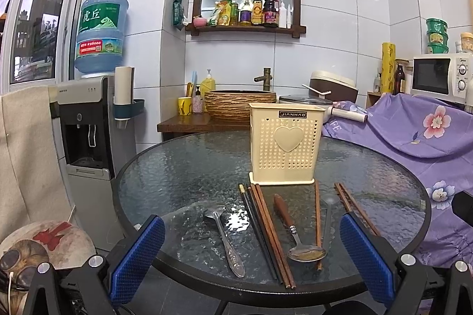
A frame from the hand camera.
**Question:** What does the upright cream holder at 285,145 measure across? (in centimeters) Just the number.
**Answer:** 13.4

